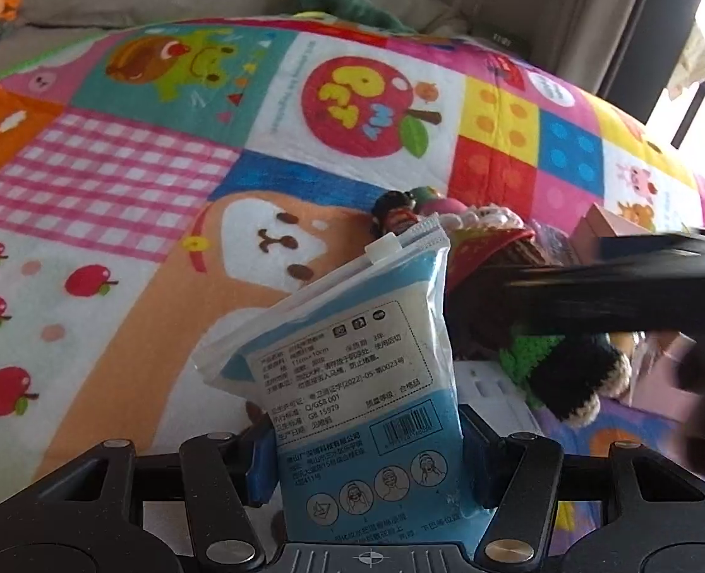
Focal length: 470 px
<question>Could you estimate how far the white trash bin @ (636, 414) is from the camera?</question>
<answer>I can't see the white trash bin here.</answer>
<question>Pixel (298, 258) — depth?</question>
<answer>Estimated at 305 mm.</answer>
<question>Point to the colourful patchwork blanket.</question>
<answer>(114, 187)</answer>
